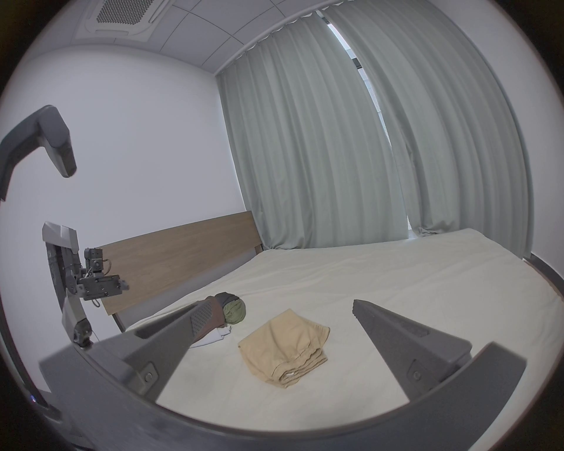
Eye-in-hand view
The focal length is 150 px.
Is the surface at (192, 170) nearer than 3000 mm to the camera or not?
yes

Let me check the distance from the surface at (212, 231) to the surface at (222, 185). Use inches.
20 in

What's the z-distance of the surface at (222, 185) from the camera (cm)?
148 cm

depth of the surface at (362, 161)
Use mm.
1040 mm

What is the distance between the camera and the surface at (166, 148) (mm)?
1001 mm

